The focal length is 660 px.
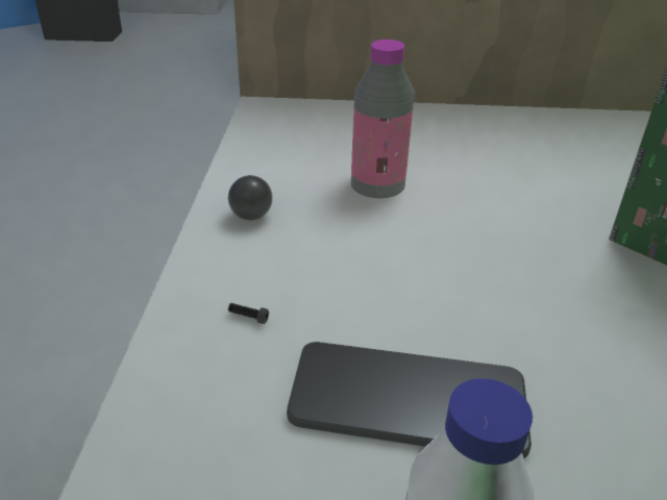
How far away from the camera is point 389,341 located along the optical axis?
1.654 ft

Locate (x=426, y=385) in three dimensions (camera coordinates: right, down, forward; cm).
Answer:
(6.4, 9.4, 45.8)

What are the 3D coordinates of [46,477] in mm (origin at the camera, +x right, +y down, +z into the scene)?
(-502, 398, 1121)

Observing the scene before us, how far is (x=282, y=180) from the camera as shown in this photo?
2.271 feet

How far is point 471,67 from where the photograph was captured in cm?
86.6

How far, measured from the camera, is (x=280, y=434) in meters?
0.43

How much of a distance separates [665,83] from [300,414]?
0.38 meters

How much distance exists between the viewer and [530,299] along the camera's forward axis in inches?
21.55

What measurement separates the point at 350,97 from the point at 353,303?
17.42 inches

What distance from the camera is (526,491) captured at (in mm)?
262

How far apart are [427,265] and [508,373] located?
0.456 feet

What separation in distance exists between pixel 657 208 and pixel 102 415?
0.47 m

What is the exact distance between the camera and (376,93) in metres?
0.61

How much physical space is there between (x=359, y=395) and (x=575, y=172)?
1.316 feet

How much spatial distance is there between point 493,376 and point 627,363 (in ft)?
0.35

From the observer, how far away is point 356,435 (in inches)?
16.94

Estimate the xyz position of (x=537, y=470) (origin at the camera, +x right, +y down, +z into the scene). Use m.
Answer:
(0.126, 0.137, 0.417)

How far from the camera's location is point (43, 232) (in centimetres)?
170.9
